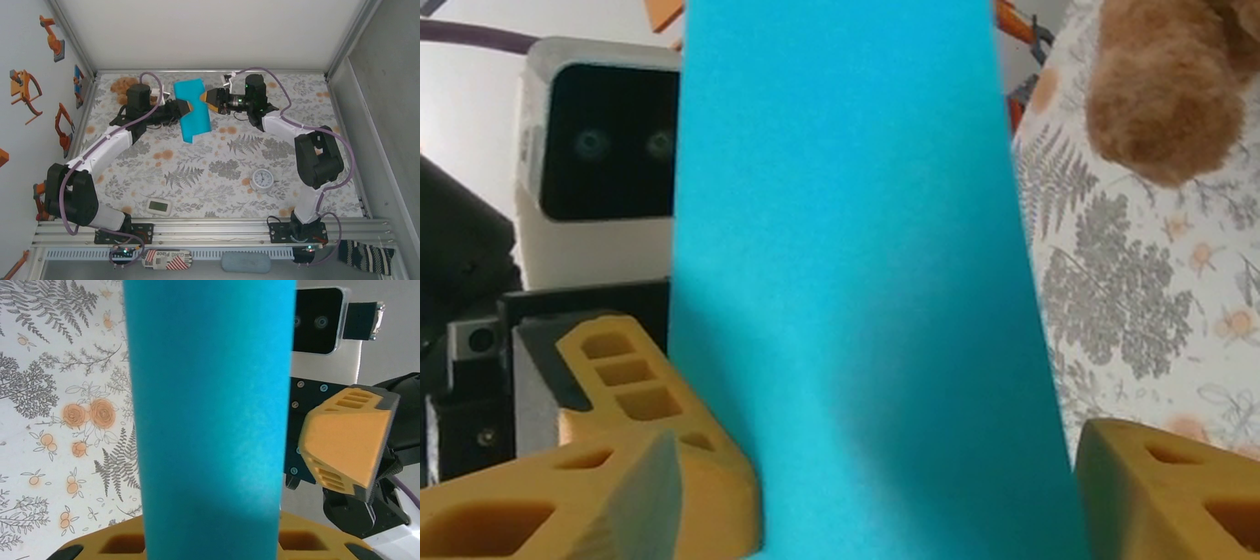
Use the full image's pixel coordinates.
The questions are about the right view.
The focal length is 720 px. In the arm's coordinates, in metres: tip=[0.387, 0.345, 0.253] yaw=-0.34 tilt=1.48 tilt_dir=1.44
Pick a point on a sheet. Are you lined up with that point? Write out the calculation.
Sheet: pixel (855, 304)
Spot straight below the gripper: (950, 472)
Gap right in the picture ≈ 0.000 m
Gap up in the picture ≈ 0.024 m
Picture right, in the arm's axes = (cos(yaw), sin(yaw)) = (cos(-0.34), sin(-0.34)) = (0.943, -0.333)
Picture up, in the arm's axes = (-sin(yaw), cos(yaw)) = (0.333, 0.943)
Move = gap right × picture right + gap up × picture up = 0.000 × (0.943, -0.333) + 0.024 × (0.333, 0.943) = (0.008, 0.023) m
Goal = tip + move = (0.387, 0.345) + (0.008, 0.023) = (0.395, 0.368) m
Distance to move = √(0.008² + 0.023²) = 0.024 m
Lined up (within 0.02 m)? 0.024 ≥ 0.02, so no
